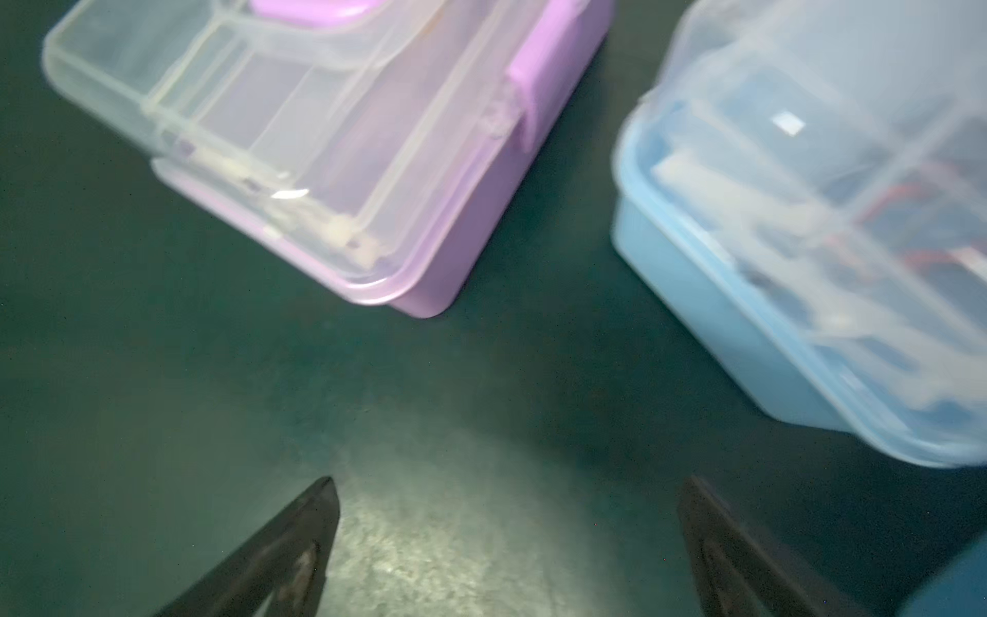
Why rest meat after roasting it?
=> Resting lets the juices settle back through the meat, so less is lost when it's cut.
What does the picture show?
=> Two plastic boxes with see-through lids, one purple and one blue, sit on a dark green surface, with dark gripper fingers at the bottom edge.
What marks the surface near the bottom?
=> Pale, patchy speckles
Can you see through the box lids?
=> Yes, they're see-through.
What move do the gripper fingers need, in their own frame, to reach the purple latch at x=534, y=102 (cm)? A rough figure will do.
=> Right 2 cm, up 10 cm and forward 13 cm.
